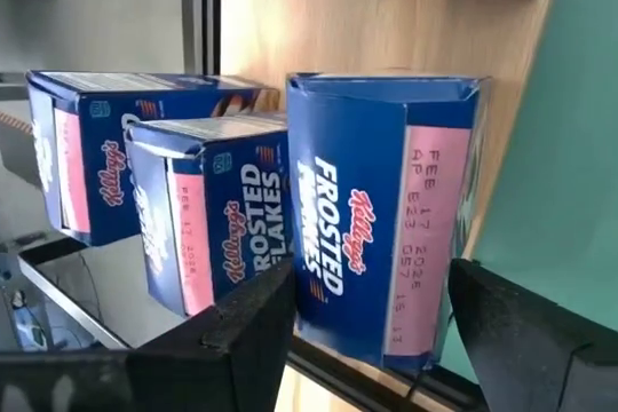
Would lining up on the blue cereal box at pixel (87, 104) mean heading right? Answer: no
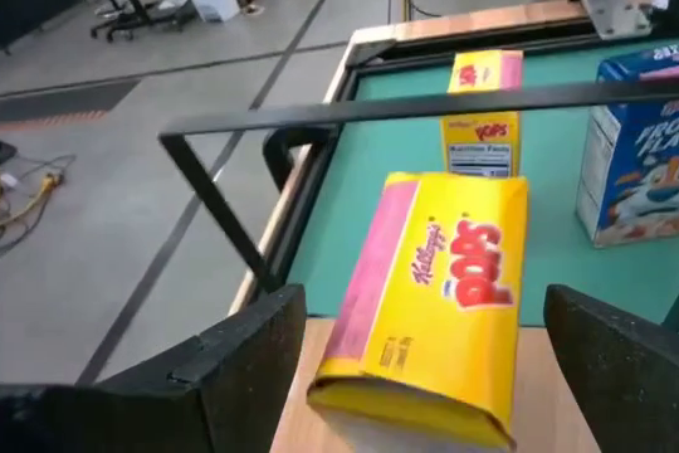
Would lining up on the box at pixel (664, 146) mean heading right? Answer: yes
